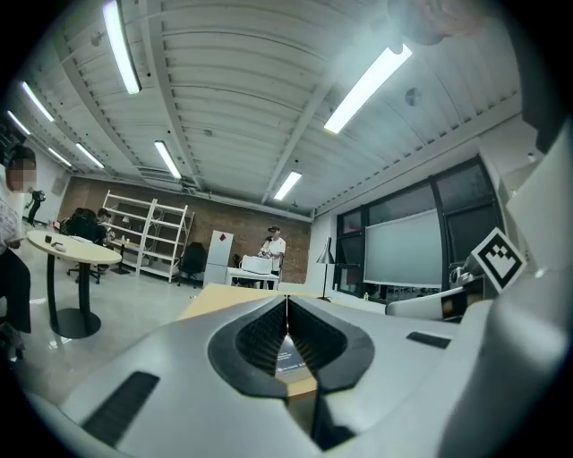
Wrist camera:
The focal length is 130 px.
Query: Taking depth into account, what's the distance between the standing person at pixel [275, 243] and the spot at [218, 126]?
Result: Close to 2.34 metres.
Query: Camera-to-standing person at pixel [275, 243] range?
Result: 2.68 metres.
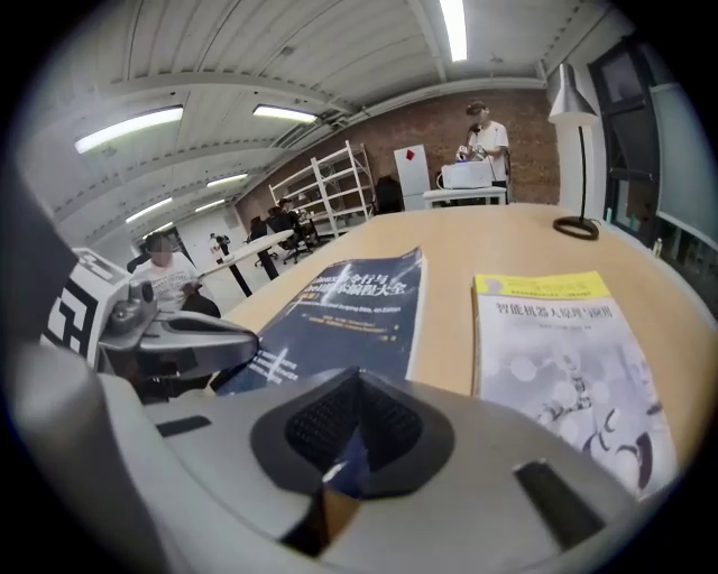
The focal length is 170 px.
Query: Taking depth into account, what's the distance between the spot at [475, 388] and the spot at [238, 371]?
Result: Close to 0.22 metres.
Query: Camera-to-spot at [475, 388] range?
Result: 0.10 metres.
